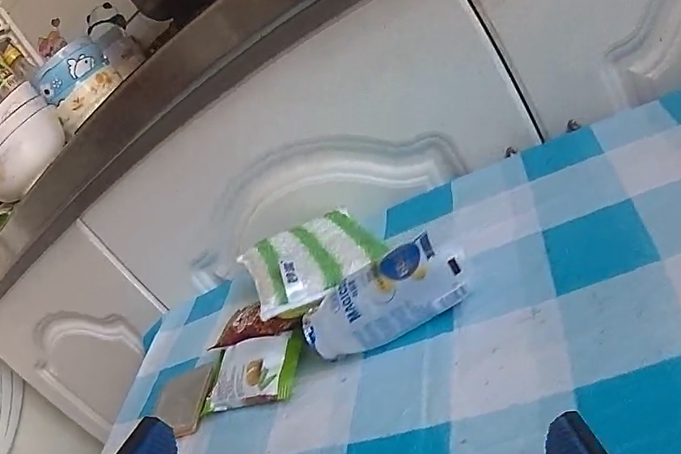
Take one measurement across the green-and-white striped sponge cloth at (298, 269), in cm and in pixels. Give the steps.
Physical size ≈ 8.7 cm
Edges: (256, 287), (376, 237)
Size in the image = √((376 - 256)² + (287 - 237)²) = 130 px
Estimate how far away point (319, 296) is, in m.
0.288
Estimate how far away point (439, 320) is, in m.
0.269
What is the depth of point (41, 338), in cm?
58.9
